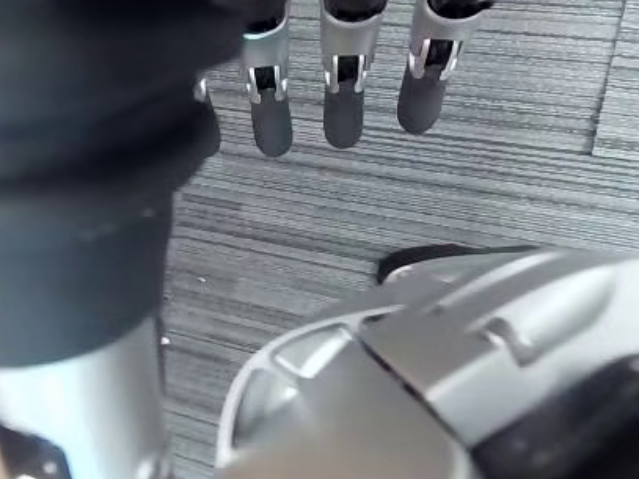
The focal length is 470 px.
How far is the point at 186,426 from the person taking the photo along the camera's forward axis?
2.234ft

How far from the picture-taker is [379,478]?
3.38 inches

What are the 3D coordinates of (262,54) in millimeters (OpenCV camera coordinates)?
(-19, -61, 154)

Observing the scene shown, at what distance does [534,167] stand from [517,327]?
46.2cm

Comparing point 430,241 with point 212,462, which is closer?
point 430,241

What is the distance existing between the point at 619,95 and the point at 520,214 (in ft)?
0.502

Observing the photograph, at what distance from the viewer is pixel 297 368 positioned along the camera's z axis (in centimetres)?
10.8

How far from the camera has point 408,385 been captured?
11.3 centimetres

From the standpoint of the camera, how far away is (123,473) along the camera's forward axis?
6.2 cm

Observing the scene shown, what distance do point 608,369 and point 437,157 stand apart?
0.458m

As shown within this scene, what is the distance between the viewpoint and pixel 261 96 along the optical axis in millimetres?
179

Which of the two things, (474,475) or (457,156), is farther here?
(457,156)

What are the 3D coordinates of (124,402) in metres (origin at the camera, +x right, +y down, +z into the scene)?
(-0.025, 0.021, 0.060)

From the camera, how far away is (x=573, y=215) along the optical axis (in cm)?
54.9

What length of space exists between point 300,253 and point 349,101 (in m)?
0.418

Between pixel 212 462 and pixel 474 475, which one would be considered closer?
pixel 474 475

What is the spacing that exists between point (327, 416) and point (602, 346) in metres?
0.084

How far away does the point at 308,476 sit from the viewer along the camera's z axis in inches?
3.47

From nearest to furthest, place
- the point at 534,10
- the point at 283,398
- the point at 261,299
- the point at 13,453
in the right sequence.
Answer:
the point at 13,453 → the point at 283,398 → the point at 534,10 → the point at 261,299

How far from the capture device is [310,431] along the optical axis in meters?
0.096

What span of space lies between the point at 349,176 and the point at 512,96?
7.77 inches

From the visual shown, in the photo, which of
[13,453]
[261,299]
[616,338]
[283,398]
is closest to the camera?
[13,453]

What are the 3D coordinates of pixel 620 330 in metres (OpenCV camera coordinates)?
(0.081, 0.025, 0.138)
